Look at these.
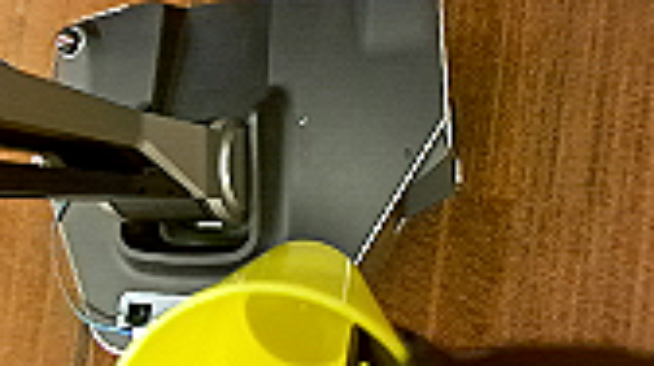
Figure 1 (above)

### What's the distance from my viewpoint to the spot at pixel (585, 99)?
61.7 cm.

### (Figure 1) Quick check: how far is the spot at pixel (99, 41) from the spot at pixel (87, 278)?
37.9 cm.

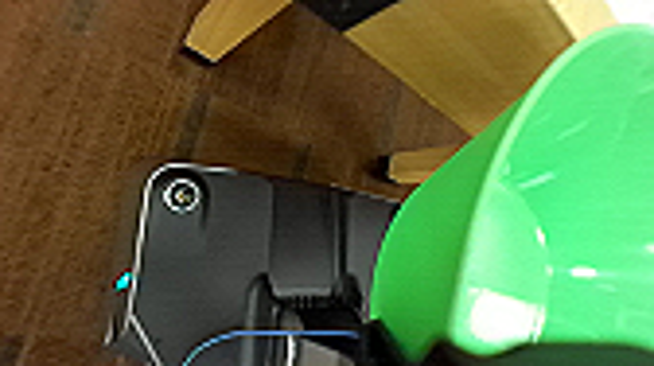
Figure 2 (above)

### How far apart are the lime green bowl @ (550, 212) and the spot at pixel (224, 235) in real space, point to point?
53.7 cm.

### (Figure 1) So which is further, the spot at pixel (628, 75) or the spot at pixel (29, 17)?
The spot at pixel (29, 17).

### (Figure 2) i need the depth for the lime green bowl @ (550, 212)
18.2 cm.

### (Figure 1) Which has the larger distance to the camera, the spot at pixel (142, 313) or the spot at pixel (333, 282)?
The spot at pixel (142, 313).

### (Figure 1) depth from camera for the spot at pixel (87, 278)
52.3 cm.

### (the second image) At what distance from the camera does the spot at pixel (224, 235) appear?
62.2 cm.

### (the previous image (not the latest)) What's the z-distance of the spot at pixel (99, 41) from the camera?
57.2 cm.

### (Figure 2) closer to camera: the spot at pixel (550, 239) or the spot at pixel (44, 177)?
The spot at pixel (550, 239).

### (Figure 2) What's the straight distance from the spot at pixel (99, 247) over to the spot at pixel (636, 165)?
89.9 cm.

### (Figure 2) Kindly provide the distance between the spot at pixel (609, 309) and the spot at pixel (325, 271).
61.5 cm.

